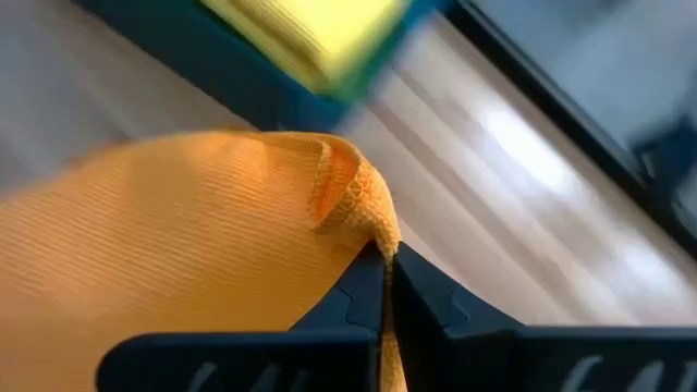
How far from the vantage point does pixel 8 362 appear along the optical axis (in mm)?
136

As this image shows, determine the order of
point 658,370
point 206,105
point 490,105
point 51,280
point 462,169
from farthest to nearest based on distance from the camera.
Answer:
point 490,105
point 462,169
point 206,105
point 51,280
point 658,370

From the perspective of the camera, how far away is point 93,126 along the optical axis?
7.48 inches

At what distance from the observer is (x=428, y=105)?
0.279m

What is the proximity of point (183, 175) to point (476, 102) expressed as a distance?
23.8 centimetres

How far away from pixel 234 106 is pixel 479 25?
238 mm

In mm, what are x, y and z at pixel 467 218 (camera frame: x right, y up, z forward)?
(78, -15, 248)

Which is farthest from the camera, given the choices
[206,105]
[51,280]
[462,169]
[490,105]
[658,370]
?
[490,105]

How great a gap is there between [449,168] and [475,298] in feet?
0.657

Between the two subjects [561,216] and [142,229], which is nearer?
[142,229]

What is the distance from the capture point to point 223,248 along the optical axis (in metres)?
0.144

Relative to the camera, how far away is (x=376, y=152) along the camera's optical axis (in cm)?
24.4

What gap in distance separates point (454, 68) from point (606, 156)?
16.4 centimetres

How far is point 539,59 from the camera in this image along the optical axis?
0.345 metres

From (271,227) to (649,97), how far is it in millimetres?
446

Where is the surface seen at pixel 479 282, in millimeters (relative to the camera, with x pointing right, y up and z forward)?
(81, -56, 231)

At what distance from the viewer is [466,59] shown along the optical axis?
31.6 cm

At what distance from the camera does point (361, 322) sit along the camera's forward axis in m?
0.060

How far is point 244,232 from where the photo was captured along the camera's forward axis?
14.3 centimetres

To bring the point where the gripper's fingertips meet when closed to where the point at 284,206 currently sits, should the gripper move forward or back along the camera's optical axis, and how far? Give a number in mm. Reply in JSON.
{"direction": "forward", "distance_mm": 33}

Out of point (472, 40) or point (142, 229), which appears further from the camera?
point (472, 40)

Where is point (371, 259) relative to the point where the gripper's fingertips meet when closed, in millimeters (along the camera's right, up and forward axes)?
(-7, 3, -19)

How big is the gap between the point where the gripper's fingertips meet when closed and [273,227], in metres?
0.053

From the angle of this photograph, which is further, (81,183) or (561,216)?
(561,216)

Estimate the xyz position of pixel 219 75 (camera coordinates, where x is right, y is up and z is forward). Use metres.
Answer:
(-0.076, 0.067, 0.194)

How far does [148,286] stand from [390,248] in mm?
109

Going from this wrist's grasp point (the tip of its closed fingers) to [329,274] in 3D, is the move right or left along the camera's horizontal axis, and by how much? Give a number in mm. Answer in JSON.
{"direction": "left", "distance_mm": 20}
